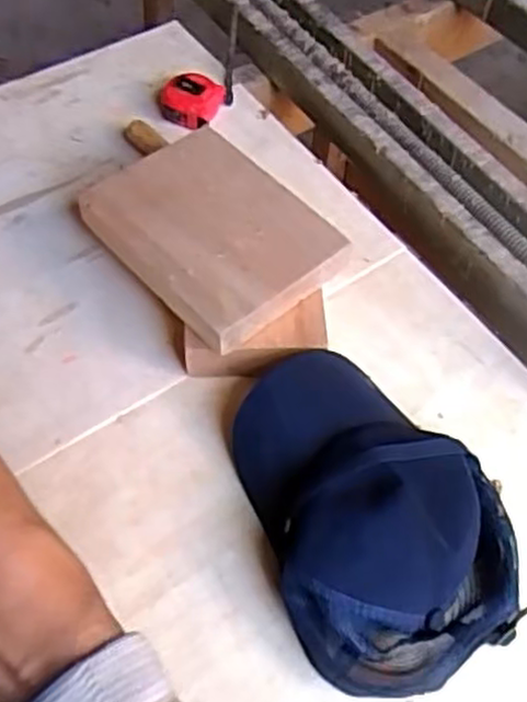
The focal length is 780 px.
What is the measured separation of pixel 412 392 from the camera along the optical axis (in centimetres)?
67.6

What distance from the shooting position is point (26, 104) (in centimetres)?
89.2

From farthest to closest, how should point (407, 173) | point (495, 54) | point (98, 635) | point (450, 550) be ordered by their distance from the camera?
point (495, 54), point (407, 173), point (450, 550), point (98, 635)

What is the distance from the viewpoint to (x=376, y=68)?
0.88 m

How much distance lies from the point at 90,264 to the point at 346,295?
0.814 feet

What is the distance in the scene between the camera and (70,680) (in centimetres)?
31.0

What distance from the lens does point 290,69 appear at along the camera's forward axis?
34.91 inches

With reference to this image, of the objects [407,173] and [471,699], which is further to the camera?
[407,173]

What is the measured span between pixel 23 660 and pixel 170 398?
1.165ft

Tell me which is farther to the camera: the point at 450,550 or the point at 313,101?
the point at 313,101

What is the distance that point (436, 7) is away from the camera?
103.6 centimetres

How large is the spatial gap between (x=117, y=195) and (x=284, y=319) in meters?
0.19

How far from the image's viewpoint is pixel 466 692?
0.55 m

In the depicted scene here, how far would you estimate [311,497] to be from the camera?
0.56m

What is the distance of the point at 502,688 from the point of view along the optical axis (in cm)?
55.4

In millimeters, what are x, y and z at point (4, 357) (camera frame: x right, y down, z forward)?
(-228, 5, 692)

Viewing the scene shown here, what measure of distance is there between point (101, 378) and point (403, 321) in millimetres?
279

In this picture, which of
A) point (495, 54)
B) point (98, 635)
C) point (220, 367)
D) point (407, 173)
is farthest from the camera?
point (495, 54)

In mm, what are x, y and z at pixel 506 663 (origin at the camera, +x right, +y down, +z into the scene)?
(174, 223, 562)

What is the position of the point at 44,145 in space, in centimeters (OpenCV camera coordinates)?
(-24.1, -22.7, 85.0)

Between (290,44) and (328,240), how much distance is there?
37.1 cm

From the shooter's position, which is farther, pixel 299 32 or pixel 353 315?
pixel 299 32

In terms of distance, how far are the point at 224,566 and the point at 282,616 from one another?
0.06 meters
